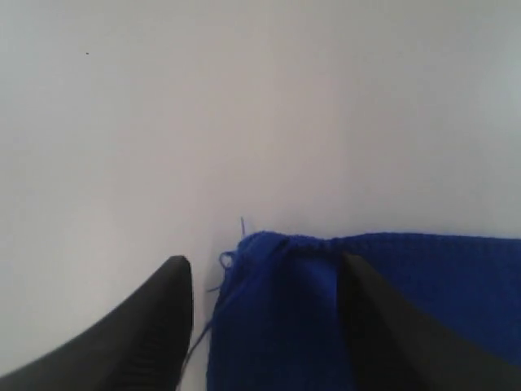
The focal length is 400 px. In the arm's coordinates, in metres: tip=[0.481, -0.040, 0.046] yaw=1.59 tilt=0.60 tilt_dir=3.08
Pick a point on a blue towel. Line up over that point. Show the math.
Blue towel: pixel (423, 270)
Going straight down, the gripper lands at: (260, 283)
Offset right in the image ≈ 0.060 m
Offset up in the image ≈ 0.006 m
Image right, in the arm's axes = (cos(yaw), sin(yaw)) = (cos(1.59), sin(1.59)) = (-0.019, 1.000)
Image up, in the arm's axes = (-sin(yaw), cos(yaw)) = (-1.000, -0.019)
Move = offset right × image right + offset up × image up = 0.060 × (-0.019, 1.000) + 0.006 × (-1.000, -0.019) = (-0.007, 0.060) m
New position = tip + move = (0.481, -0.040) + (-0.007, 0.060) = (0.474, 0.020) m
Distance to move = √((-0.007)² + 0.060²) = 0.060 m
Lined up already (within 0.02 m)? 0.060 ≥ 0.02, so no
